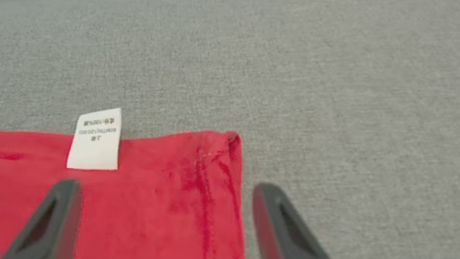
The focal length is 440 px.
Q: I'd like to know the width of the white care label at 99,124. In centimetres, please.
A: around 2.3 cm
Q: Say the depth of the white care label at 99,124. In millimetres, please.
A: around 218 mm
